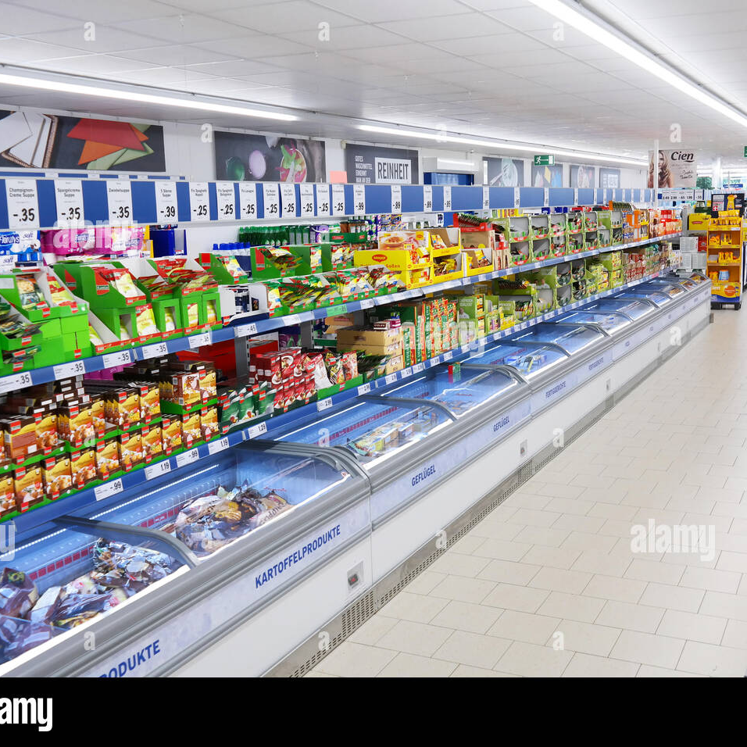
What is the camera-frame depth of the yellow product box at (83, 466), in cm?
301.8
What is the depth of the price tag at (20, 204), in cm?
284.2
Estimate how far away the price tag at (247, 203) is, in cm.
386.5
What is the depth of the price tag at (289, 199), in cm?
414.1
